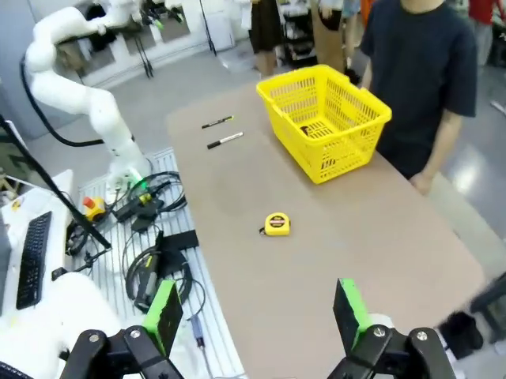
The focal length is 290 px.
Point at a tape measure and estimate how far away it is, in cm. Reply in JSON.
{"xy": [276, 225], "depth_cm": 70.3}
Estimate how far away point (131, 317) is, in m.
0.76
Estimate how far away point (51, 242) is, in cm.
92.7
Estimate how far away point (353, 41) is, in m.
2.48
